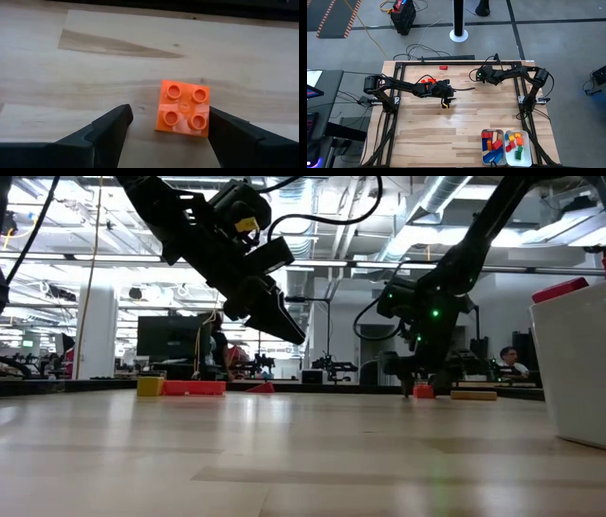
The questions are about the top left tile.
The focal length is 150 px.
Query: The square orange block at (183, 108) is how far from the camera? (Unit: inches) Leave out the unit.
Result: 3.7
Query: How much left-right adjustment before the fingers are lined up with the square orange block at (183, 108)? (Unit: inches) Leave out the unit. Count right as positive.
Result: 0.4
